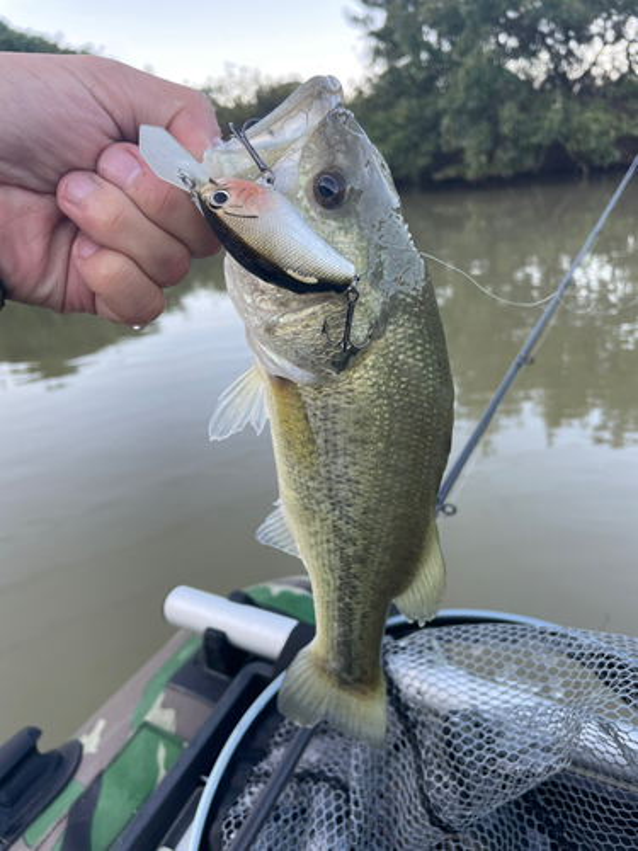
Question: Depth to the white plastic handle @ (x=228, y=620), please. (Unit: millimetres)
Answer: 522 millimetres.

